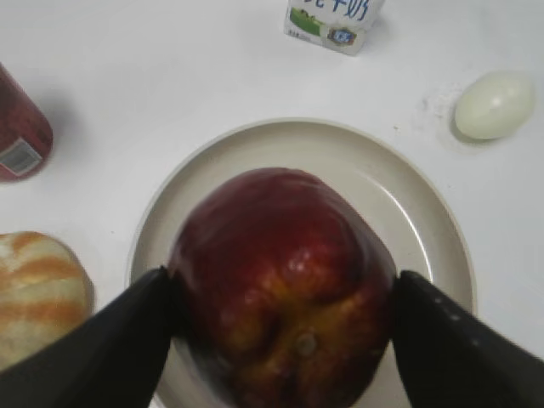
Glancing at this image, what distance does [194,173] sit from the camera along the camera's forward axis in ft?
0.824

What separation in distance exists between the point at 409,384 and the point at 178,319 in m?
0.061

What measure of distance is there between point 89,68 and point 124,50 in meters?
0.025

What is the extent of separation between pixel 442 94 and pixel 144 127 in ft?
0.682

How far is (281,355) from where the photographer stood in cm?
9.1

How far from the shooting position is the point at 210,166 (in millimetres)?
255

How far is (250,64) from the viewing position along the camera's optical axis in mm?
289

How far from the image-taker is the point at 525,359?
0.076 metres

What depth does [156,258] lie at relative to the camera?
0.235m

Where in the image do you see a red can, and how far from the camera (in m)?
(19, 137), 0.224 m

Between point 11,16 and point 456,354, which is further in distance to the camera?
point 11,16

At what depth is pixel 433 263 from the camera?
245mm

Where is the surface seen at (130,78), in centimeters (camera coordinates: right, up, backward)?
(-9.4, 7.4, -27.3)

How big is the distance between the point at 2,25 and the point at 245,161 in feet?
0.586

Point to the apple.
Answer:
(285,290)

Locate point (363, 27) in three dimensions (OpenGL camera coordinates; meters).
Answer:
(0.058, 0.108, -0.275)

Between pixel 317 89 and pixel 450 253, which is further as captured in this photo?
pixel 317 89

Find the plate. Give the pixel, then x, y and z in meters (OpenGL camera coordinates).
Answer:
[424, 221], at (0.089, -0.017, -0.249)

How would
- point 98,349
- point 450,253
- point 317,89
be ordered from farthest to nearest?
point 317,89, point 450,253, point 98,349

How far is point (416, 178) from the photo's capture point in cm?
24.9
